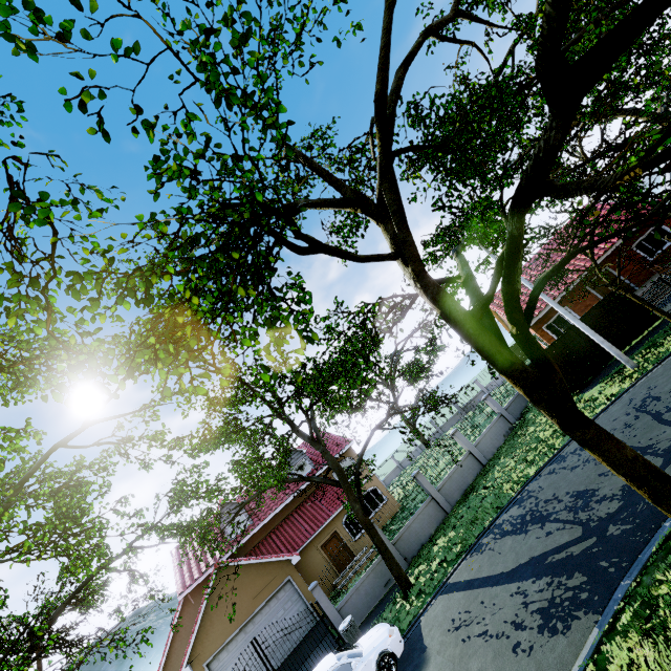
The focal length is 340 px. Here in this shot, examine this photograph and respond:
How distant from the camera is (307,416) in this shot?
15.8 m

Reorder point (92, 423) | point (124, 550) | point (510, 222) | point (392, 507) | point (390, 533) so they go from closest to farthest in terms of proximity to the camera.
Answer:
point (510, 222) < point (92, 423) < point (124, 550) < point (390, 533) < point (392, 507)

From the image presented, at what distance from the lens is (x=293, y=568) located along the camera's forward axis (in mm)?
18578

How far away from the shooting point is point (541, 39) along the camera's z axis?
1.90 m

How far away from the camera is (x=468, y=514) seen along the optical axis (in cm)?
1513

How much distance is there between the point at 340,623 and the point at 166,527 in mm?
9687

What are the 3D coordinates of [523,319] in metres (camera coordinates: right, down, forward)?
(2.56, -0.22, 4.57)

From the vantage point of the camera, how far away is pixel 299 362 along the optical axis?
4117 mm

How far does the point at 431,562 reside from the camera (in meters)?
14.3

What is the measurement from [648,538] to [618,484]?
7.76 feet

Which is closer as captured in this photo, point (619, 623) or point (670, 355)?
point (619, 623)

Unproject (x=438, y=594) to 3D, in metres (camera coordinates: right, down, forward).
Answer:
(3.61, 9.08, 11.74)

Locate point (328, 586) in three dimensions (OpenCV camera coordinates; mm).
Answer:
(-439, 16173, 21609)

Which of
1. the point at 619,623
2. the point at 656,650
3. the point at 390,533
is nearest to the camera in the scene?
the point at 656,650

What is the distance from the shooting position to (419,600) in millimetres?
12398

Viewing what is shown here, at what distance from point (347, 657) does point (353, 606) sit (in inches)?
160

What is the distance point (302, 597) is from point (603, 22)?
959 inches

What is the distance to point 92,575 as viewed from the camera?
501 inches

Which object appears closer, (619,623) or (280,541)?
(619,623)

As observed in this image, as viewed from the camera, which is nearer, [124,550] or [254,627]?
[124,550]

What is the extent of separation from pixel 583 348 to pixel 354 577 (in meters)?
18.6

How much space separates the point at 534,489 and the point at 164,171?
15.0m

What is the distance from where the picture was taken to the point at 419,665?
368 inches
